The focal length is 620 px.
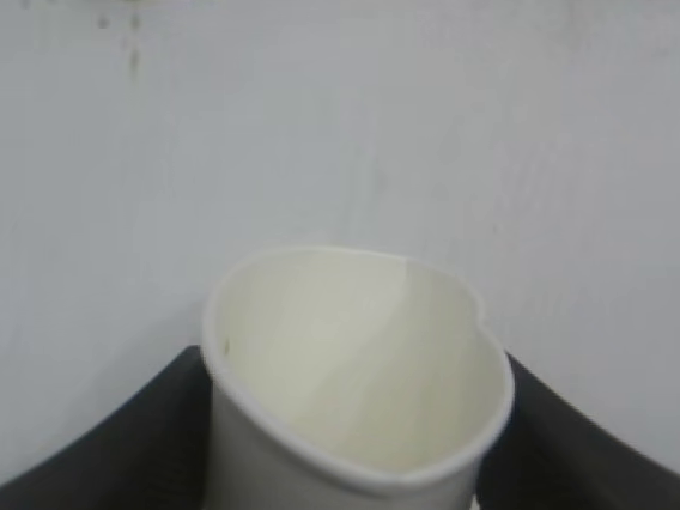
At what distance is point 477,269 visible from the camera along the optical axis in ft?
0.51

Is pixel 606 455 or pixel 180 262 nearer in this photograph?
pixel 606 455

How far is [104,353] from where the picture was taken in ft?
0.54

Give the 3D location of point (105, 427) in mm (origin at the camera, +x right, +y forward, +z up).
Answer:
(-33, 89, -24)

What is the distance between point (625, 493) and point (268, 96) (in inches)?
4.93

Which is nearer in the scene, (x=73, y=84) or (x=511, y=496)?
(x=511, y=496)

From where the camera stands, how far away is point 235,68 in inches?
6.41

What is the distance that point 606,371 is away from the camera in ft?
0.50

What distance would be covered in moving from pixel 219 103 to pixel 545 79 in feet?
0.28

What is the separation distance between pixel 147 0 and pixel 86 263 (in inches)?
2.82

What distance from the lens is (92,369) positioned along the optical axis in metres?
0.16

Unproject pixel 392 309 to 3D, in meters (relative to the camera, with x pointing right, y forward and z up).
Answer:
(0.013, 0.154, -0.014)

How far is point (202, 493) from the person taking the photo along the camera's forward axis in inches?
4.31

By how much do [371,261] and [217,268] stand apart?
4.0cm

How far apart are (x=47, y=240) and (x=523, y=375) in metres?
0.13

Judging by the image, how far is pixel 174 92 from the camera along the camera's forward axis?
16.4cm

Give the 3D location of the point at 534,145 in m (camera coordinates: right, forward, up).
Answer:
(0.049, 0.156, 0.028)

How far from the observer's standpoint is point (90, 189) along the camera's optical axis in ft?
0.54

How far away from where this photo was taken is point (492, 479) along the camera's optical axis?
0.347 ft
